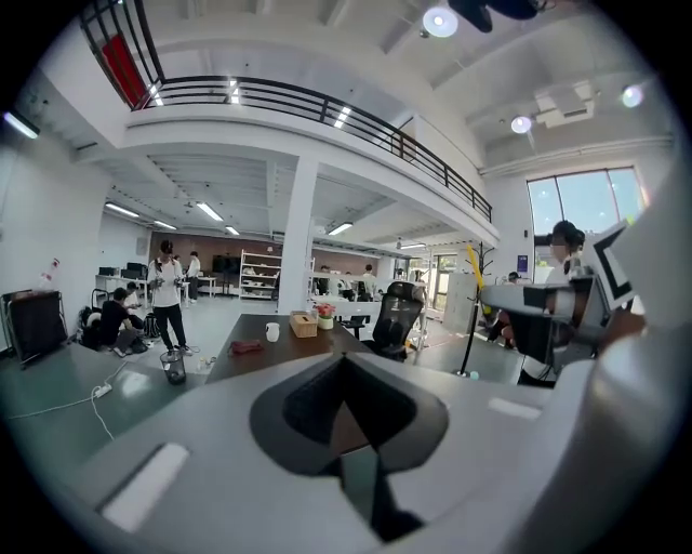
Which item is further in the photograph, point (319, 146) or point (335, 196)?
point (335, 196)

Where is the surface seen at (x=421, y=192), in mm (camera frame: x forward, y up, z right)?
(2063, 1220, 1125)

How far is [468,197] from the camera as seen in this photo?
305.6cm

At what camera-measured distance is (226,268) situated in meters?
4.749

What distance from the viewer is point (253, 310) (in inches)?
165.27

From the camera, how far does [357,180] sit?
5.746 ft

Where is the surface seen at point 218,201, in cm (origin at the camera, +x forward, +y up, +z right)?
(290.6, 165.8, -274.5)

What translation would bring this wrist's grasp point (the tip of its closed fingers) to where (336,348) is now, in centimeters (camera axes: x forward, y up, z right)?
(73.7, -34.4, -4.2)

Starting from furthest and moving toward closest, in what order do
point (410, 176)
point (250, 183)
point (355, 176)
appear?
point (250, 183)
point (410, 176)
point (355, 176)

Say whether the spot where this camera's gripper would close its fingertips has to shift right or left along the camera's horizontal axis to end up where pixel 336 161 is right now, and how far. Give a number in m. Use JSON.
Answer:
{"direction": "left", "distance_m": 0.074}

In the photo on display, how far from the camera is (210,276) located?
4.604m

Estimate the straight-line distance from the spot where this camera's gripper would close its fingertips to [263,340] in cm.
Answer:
90.6

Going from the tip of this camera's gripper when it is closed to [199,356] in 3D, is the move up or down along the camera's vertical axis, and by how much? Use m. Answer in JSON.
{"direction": "down", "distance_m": 1.080}

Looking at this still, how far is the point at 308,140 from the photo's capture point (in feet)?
4.544

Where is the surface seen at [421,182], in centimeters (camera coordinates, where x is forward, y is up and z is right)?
(198.6, 133.4, 110.4)

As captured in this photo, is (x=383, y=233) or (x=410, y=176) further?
(x=383, y=233)

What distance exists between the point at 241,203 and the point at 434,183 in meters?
3.752

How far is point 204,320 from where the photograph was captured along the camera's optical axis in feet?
9.412

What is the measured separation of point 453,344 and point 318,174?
13.033 feet

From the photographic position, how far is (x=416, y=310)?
1358 millimetres

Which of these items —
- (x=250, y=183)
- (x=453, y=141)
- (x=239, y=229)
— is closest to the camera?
(x=250, y=183)

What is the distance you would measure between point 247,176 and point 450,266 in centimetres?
590.3

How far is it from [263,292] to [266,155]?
187.08 inches

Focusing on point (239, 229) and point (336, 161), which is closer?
point (336, 161)

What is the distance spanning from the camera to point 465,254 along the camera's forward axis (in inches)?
172.14

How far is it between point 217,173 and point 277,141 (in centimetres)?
148.3

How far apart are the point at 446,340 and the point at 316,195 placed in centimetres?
408.4
